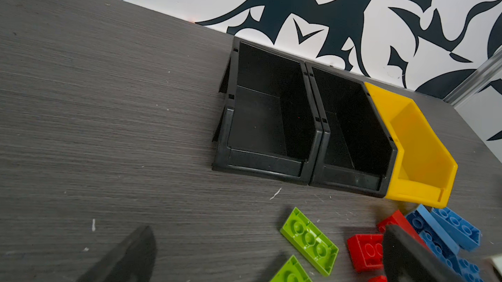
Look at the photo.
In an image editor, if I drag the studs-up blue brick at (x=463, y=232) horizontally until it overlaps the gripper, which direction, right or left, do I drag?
left

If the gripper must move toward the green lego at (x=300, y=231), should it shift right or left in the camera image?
right

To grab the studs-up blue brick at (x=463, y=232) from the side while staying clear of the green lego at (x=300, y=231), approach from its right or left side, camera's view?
right

